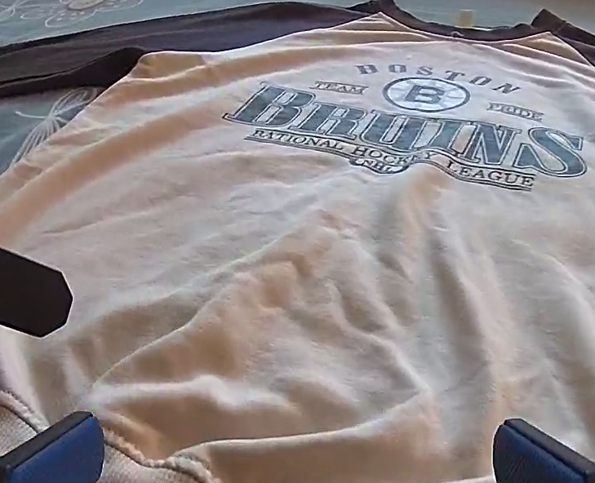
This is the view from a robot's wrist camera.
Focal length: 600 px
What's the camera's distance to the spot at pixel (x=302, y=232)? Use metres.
0.279 m
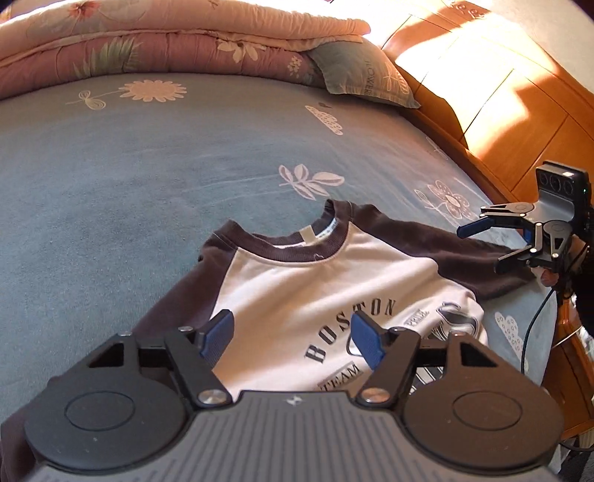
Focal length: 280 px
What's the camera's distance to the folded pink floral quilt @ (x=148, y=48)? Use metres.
0.454 m
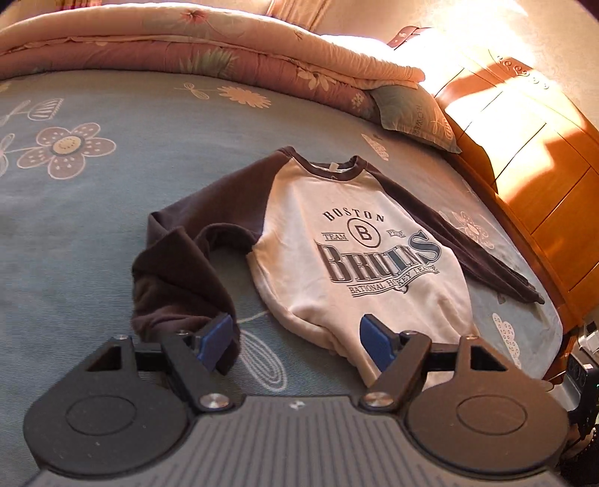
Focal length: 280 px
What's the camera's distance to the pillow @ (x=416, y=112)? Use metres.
0.858 m
